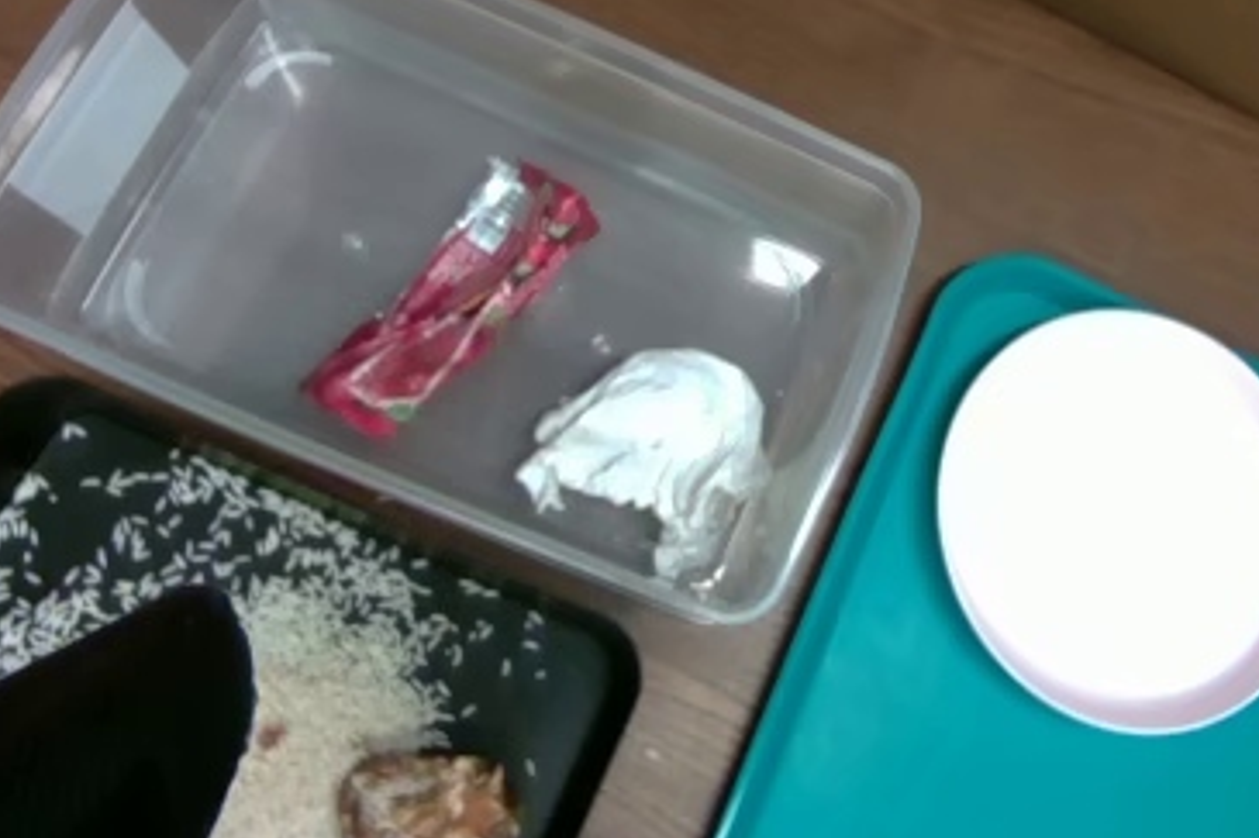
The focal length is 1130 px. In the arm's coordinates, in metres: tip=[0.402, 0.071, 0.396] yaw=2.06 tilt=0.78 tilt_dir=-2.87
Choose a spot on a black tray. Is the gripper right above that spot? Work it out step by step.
Black tray: at (543, 677)
Going straight down, the gripper lands at: (585, 614)
Offset right in the image ≈ -0.015 m
Offset up in the image ≈ -0.025 m
Image right, in the arm's axes = (cos(yaw), sin(yaw)) = (cos(2.06), sin(2.06)) = (-0.470, 0.883)
Image up, in the arm's axes = (-sin(yaw), cos(yaw)) = (-0.883, -0.470)
Move = offset right × image right + offset up × image up = -0.015 × (-0.470, 0.883) + (-0.025) × (-0.883, -0.470) = (0.029, -0.001) m
New position = tip + move = (0.402, 0.071) + (0.029, -0.001) = (0.431, 0.070) m
Length of the move = √(0.029² + (-0.001)²) = 0.029 m
Lined up (within 0.02 m)? 0.029 ≥ 0.02, so no
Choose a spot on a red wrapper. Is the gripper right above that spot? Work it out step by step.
Red wrapper: at (526, 222)
Going straight down, the gripper lands at: (585, 614)
Offset right in the image ≈ -0.035 m
Offset up in the image ≈ 0.159 m
Image right, in the arm's axes = (cos(yaw), sin(yaw)) = (cos(2.06), sin(2.06)) = (-0.470, 0.883)
Image up, in the arm's axes = (-sin(yaw), cos(yaw)) = (-0.883, -0.470)
Move = offset right × image right + offset up × image up = -0.035 × (-0.470, 0.883) + 0.159 × (-0.883, -0.470) = (-0.124, -0.106) m
New position = tip + move = (0.402, 0.071) + (-0.124, -0.106) = (0.278, -0.035) m
Length of the move = √((-0.124)² + (-0.106)²) = 0.163 m
Lined up (within 0.02 m)? 0.163 ≥ 0.02, so no
